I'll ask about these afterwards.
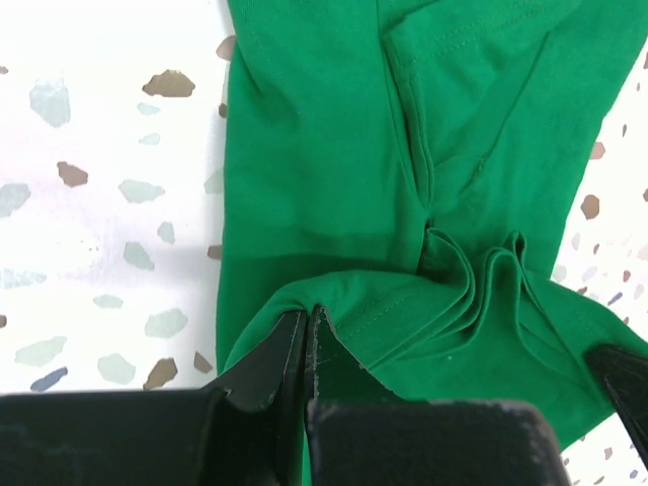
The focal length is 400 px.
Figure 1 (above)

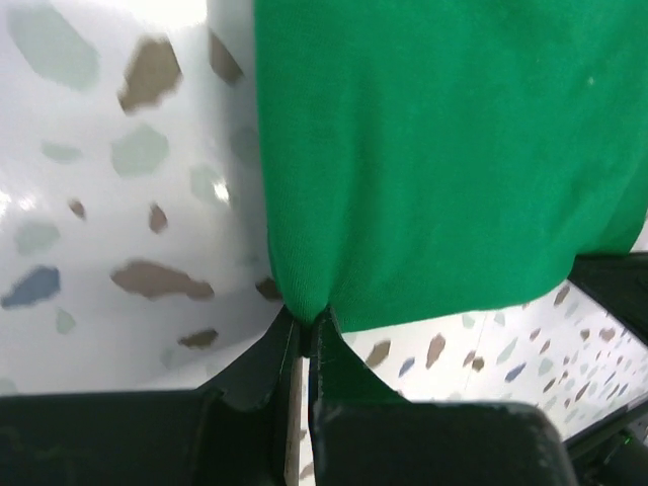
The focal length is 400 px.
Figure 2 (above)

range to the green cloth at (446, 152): 15.2cm
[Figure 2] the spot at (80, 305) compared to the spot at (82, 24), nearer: the spot at (82, 24)
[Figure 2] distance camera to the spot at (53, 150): 9.6cm
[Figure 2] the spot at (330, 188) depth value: 13.2cm
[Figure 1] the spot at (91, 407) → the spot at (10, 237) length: 16.0cm
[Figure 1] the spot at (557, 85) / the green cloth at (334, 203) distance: 14.3cm
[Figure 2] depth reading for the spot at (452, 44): 13.2cm
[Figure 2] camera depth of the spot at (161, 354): 13.2cm
